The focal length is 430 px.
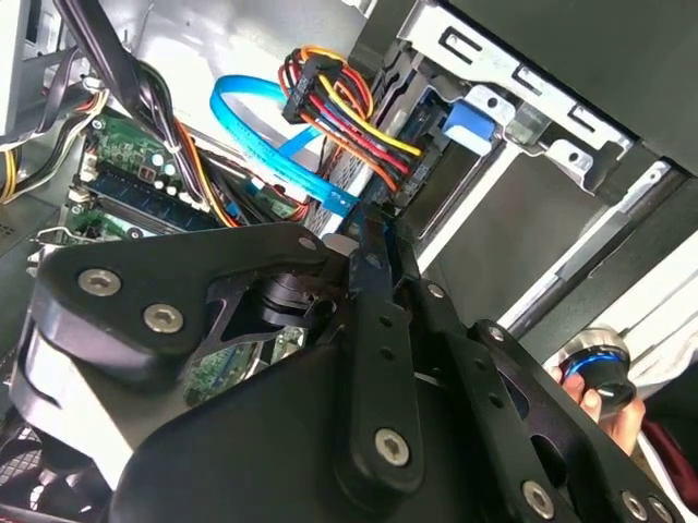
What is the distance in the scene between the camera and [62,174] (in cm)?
31.6

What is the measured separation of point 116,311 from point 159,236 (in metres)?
0.023

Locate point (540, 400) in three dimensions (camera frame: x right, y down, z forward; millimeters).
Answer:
(46, 33, 102)

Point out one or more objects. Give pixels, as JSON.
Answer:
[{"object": "wires", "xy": [349, 116]}]

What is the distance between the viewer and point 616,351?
0.394m

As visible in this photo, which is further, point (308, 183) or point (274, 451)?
point (308, 183)

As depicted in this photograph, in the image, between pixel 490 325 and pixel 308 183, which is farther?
pixel 308 183

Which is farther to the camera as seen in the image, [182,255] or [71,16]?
[71,16]

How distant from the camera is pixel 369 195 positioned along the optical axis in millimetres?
172

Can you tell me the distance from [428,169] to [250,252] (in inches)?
3.22

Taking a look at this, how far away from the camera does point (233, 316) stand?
0.340ft

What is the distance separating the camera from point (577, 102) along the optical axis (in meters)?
0.129

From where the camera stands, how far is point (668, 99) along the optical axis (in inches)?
4.88

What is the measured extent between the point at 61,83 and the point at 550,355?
0.258 metres

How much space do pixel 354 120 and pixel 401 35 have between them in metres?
0.035

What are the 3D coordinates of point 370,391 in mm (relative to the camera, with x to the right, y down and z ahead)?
(4, 22, 71)

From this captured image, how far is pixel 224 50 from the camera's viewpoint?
278 mm

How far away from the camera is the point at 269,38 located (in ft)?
0.900
